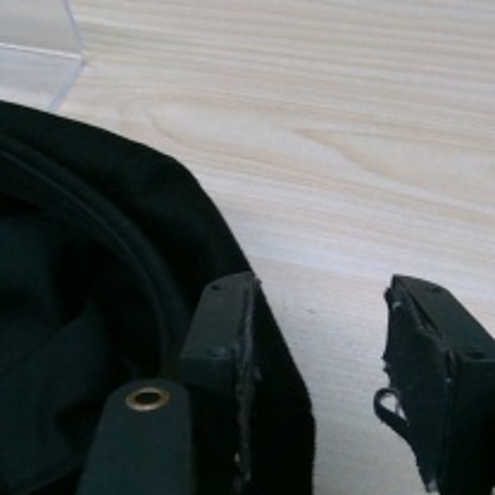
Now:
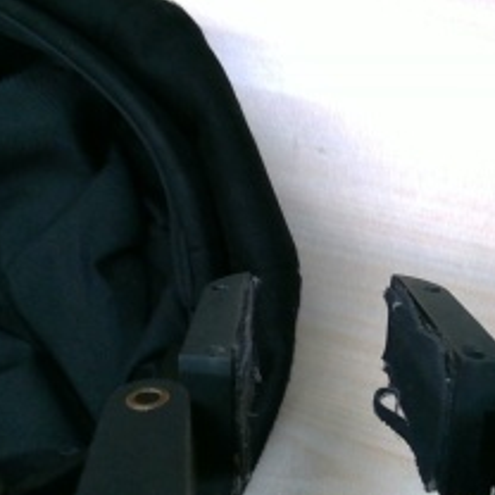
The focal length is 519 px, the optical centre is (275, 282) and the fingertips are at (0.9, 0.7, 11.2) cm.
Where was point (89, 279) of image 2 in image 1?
[44, 435]
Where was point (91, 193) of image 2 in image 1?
[59, 341]
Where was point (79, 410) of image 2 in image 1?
out of view
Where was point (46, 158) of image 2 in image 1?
[12, 306]
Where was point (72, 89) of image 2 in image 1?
[56, 234]
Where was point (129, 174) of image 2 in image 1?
[106, 326]
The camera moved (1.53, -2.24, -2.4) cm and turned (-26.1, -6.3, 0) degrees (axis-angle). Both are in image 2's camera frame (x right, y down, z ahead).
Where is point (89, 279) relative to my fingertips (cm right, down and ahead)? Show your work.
Match in image 1: (44, 435)
Lens distortion: small
Corrected for the turn = (44, 435) rotated by (26.1, 6.3, 0) degrees = (115, 192)
Disparity in y = 192 - 279 = -87 px
Pixels from centre = 192 - 282 = -90 px
Depth = (focal length · move down - pixels from centre · move ahead) / disparity = (519 · (-2.24) - (-90) · (-2.4)) / (-87) = (-1162.56 - 216) / (-87) = -1378.56 / (-87) = 15.8 cm
Right of the camera = (x - centre x) · depth / focal length = (89 - 275) · 15.8 / 519 = -5.7 cm
Down from the camera = (y - centre y) · depth / focal length = (279 - 282) · 15.8 / 519 = -0.1 cm
From the fingertips = (right, down, depth) - fingertips = (-5.7, -0.1, 15.8) - (0.9, 0.7, 11.2) = (-6.6, -0.8, 4.6) cm
If I closed now, would that point be between the fingertips? no
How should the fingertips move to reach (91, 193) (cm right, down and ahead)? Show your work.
Match in image 1: (59, 341)
Lens distortion: small
Corrected for the turn = (59, 341) rotated by (26.1, 6.3, 0) degrees = (115, 99)
Disparity in y = 99 - 193 = -94 px
Pixels from centre = 99 - 282 = -183 px
Depth = (focal length · move down - pixels from centre · move ahead) / disparity = (519 · (-2.24) - (-183) · (-2.4)) / (-94) = (-1162.56 - 439.2) / (-94) = -1601.76 / (-94) = 17.0 cm
Right of the camera = (x - centre x) · depth / focal length = (91 - 275) · 17.0 / 519 = -6.0 cm
Down from the camera = (y - centre y) · depth / focal length = (193 - 282) · 17.0 / 519 = -2.9 cm
From the fingertips = (right, down, depth) - fingertips = (-6.0, -2.9, 17.0) - (0.9, 0.7, 11.2) = (-6.9, -3.6, 5.8) cm
If I closed now, would that point be between the fingertips? no
